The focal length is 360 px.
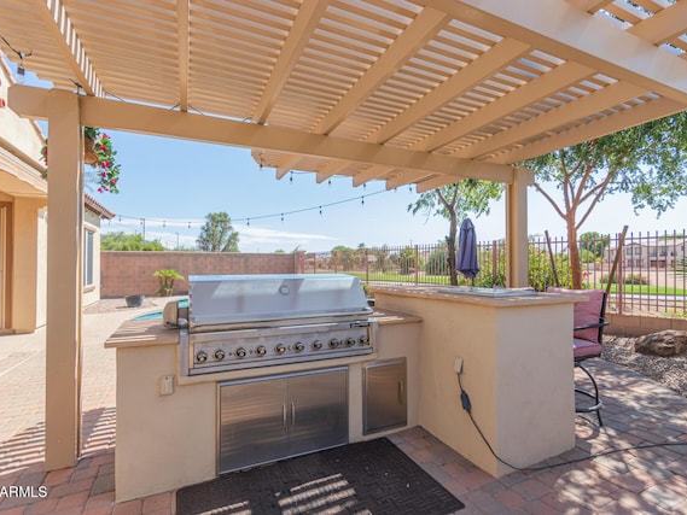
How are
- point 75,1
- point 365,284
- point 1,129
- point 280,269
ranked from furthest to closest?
point 280,269
point 365,284
point 1,129
point 75,1

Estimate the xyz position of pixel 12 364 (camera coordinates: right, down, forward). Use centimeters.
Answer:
(-468, 152, 515)

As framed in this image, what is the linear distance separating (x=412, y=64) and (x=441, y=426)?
2.92 m

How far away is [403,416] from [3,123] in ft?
24.4

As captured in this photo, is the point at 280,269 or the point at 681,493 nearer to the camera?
the point at 681,493

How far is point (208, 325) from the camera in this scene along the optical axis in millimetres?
2422

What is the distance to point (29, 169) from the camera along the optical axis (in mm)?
6046

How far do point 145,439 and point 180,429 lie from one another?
8.0 inches

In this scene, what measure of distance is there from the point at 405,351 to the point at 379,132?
7.94ft

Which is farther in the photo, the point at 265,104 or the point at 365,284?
the point at 365,284

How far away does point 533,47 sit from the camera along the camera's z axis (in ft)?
6.79

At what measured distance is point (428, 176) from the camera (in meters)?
5.52

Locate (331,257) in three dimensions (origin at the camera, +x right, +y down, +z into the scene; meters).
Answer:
(-0.46, 0.00, 13.95)

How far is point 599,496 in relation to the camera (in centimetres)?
222

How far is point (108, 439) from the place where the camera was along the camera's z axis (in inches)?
120

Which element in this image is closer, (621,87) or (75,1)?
(75,1)

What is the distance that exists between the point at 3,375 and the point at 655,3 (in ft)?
24.2

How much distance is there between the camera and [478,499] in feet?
7.25

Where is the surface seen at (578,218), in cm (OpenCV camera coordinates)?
(519, -85, 785)

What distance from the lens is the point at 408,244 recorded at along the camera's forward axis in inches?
404

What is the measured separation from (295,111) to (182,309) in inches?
86.9

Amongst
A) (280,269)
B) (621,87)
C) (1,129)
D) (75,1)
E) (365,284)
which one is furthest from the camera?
(280,269)

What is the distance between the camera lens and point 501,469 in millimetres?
2455
